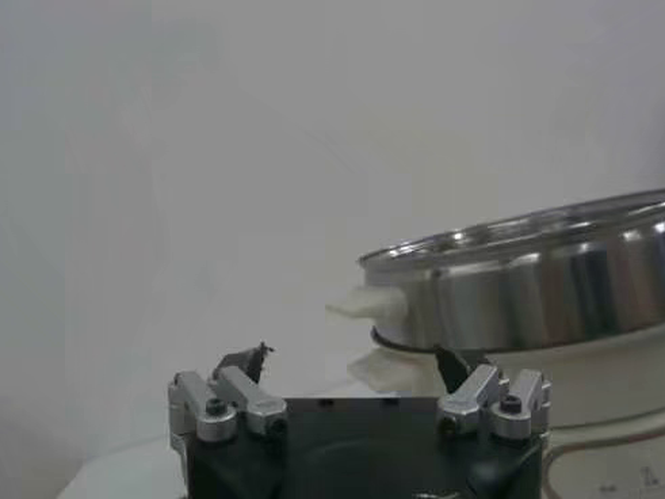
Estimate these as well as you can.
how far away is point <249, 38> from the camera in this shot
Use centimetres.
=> Looking through the camera, point <249, 38> is about 68.6 cm away.
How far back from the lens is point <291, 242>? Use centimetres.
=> Relative to the camera, point <291, 242> sits at a depth of 71.8 cm.
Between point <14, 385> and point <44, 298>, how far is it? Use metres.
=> Measured in 3D, the distance from point <44, 298> to point <14, 385> is 0.144 m.
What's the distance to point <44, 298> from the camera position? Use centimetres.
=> In camera coordinates, point <44, 298> has a depth of 67.0 cm.
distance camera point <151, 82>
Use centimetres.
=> Point <151, 82> is at a depth of 66.9 cm.
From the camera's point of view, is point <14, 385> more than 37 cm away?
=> yep
